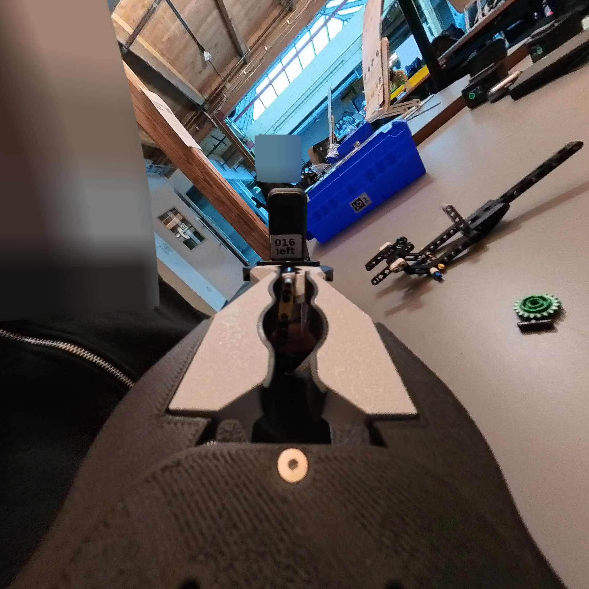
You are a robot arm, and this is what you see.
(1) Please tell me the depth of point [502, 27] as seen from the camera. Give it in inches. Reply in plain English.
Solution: Looking through the camera, point [502, 27] is about 69.9 in away.
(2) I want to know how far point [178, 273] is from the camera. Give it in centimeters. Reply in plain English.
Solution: Point [178, 273] appears at a camera distance of 409.9 cm.
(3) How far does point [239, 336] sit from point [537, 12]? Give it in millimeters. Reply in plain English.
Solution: Straight-line distance, point [537, 12] to point [239, 336]: 3396 mm.
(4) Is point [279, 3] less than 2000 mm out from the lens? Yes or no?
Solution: no
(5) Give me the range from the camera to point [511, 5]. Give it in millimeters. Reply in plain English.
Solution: From where the picture was taken, point [511, 5] is about 1636 mm away.
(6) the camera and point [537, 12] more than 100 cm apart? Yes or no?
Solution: yes
